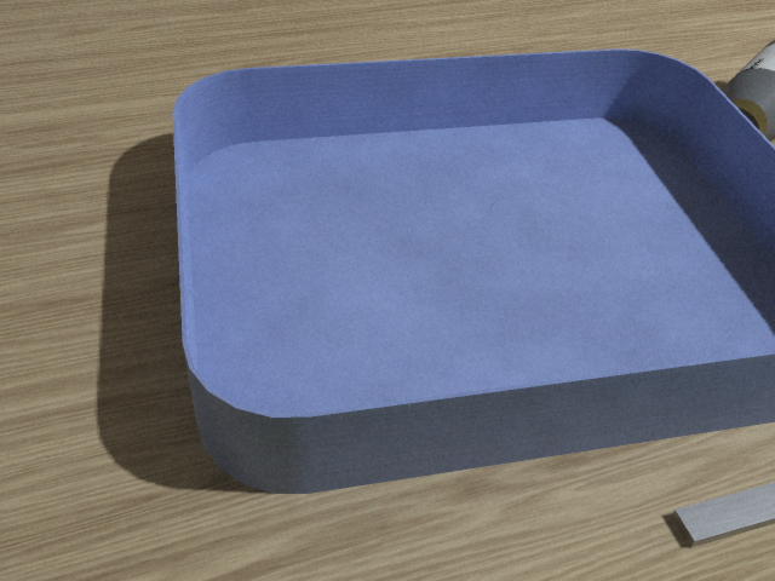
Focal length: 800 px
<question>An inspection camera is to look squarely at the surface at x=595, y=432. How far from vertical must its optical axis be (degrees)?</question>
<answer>90°</answer>
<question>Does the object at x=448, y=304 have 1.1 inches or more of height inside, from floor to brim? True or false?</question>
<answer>True</answer>
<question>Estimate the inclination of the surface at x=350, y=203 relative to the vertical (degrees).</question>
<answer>90°</answer>
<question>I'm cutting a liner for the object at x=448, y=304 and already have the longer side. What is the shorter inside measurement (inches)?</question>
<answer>9.6 inches</answer>
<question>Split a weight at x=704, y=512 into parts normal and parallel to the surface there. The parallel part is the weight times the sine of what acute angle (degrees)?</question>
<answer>0°</answer>
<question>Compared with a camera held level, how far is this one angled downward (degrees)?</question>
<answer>44°</answer>
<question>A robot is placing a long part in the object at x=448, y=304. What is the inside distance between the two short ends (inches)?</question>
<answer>12.1 inches</answer>
